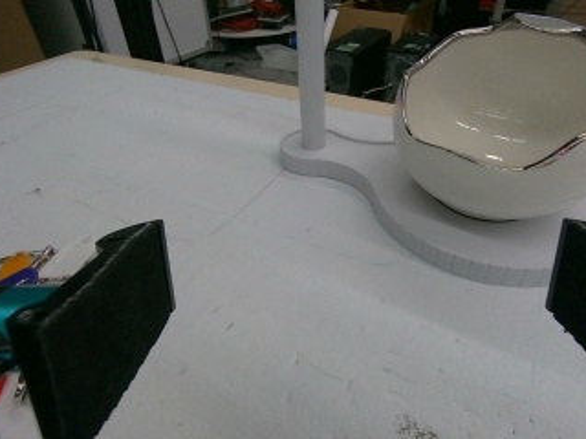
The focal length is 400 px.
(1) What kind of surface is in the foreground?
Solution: A white, slightly marked tabletop
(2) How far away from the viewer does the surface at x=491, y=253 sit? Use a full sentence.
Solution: The camera depth at the surface at x=491, y=253 is 22.8 cm.
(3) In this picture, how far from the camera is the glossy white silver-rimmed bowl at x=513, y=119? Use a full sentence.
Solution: The glossy white silver-rimmed bowl at x=513, y=119 is at a depth of 27.2 cm.
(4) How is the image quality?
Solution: The photo is a little soft and grainy, but the main objects are easy to make out.
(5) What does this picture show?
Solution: A glossy white bowl with a wavy silver rim sits on a curved white base with an upright post, with two black gripper fingers in the foreground and some colorful small items at the left edge.
